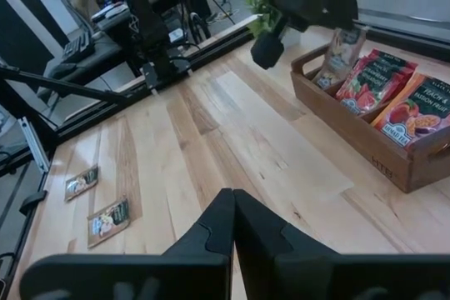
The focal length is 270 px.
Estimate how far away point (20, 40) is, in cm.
230.8
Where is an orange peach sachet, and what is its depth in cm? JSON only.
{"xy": [422, 105], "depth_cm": 26.5}
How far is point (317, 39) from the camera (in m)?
0.576
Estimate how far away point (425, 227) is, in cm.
24.6
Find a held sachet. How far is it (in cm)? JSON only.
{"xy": [337, 51], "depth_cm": 39.4}
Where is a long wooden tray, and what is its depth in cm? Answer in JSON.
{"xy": [373, 146], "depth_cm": 29.2}
